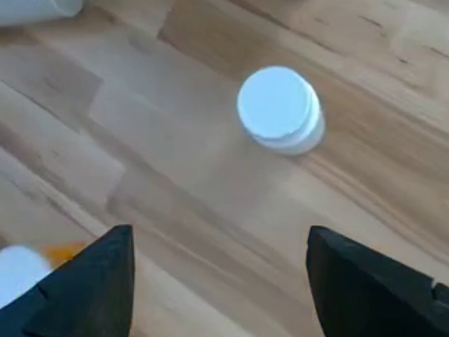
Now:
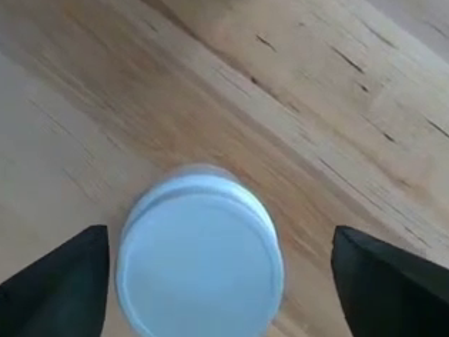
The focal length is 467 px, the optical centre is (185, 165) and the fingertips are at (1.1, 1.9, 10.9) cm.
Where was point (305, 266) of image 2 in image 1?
[356, 141]
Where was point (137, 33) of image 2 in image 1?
[252, 31]
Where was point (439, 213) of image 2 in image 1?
[442, 101]
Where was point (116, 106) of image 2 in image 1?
[241, 68]
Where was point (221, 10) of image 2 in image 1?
[295, 9]
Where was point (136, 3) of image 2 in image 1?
[250, 15]
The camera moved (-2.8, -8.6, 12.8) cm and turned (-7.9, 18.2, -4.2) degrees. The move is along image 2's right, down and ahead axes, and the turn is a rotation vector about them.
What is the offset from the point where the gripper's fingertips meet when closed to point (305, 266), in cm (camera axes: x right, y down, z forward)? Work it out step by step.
Same point in image 1: (356, 141)
Lens distortion: small
Without the rotation = (356, 141) rotated by (7.9, -18.2, 4.2) degrees = (205, 85)
Shift in y = 85 − 266 = -181 px
Pixels from centre = 85 − 165 = -80 px
Depth = (focal length × move down − pixels from centre × move ahead) / shift = (467 × (-8.6) − (-80) × 12.8) / (-181) = (-4016.2 − (-1024)) / (-181) = -2992.2 / (-181) = 16.5 cm
Right of the camera = (x − centre x) × depth / focal length = (305 − 185) × 16.5 / 467 = 4.2 cm
Down from the camera = (y − centre y) × depth / focal length = (266 − 165) × 16.5 / 467 = 3.6 cm
Offset = (right, down, depth) − fingertips = (4.2, 3.6, 16.5) − (1.1, 1.9, 10.9) = (3.1, 1.7, 5.6) cm
If I closed now, would that point be between the fingertips? no
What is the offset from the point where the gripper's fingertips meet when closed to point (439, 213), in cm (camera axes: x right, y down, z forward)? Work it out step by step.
Same point in image 1: (442, 101)
Lens distortion: small
Without the rotation = (442, 101) rotated by (7.9, -18.2, 4.2) degrees = (282, 57)
Shift in x = 282 − 439 = -157 px
Pixels from centre = 282 − 185 = 97 px
Depth = (focal length × move right − pixels from centre × move ahead) / shift = (467 × (-2.8) − 97 × 12.8) / (-157) = (-1307.6 − 1241.6) / (-157) = -2549.2 / (-157) = 16.2 cm
Right of the camera = (x − centre x) × depth / focal length = (439 − 185) × 16.2 / 467 = 8.8 cm
Down from the camera = (y − centre y) × depth / focal length = (213 − 165) × 16.2 / 467 = 1.7 cm
Offset = (right, down, depth) − fingertips = (8.8, 1.7, 16.2) − (1.1, 1.9, 10.9) = (7.7, -0.2, 5.3) cm
If I closed now, would that point be between the fingertips? no
